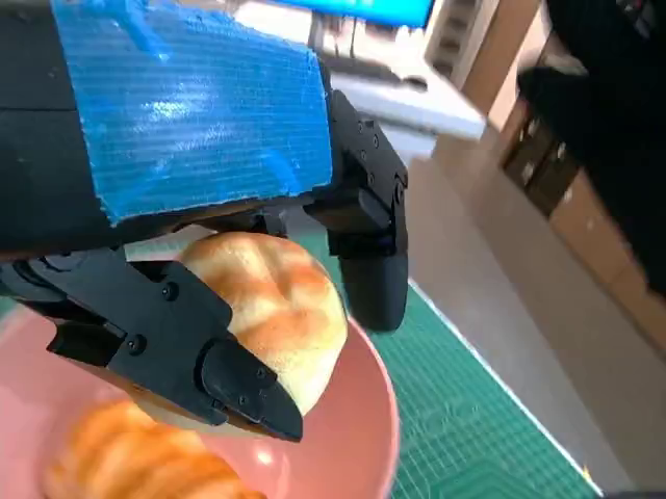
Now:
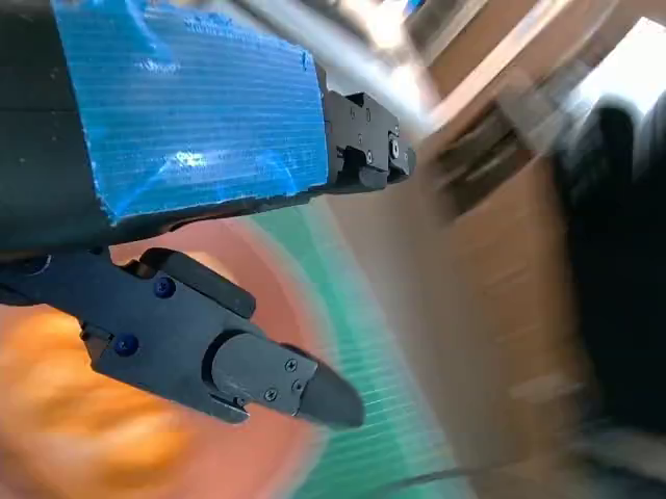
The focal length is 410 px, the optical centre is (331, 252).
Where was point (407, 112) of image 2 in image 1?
[448, 127]
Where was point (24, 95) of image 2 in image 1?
on the gripper
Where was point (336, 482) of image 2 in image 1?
out of view
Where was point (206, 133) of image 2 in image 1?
on the gripper
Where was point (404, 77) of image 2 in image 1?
[433, 102]
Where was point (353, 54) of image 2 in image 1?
[375, 101]
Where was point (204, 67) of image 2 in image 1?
on the gripper
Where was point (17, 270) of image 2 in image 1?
on the gripper
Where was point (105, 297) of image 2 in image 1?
on the gripper
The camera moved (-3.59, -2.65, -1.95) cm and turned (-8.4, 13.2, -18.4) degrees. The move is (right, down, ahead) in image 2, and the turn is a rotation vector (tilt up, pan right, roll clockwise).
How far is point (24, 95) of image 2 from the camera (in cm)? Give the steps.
In image 1: it moves with the camera, so can't triangulate
Depth by eye ≈ 4.8 cm
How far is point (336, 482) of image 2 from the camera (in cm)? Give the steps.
In image 1: out of view, so can't triangulate
Depth by eye ≈ 31.9 cm
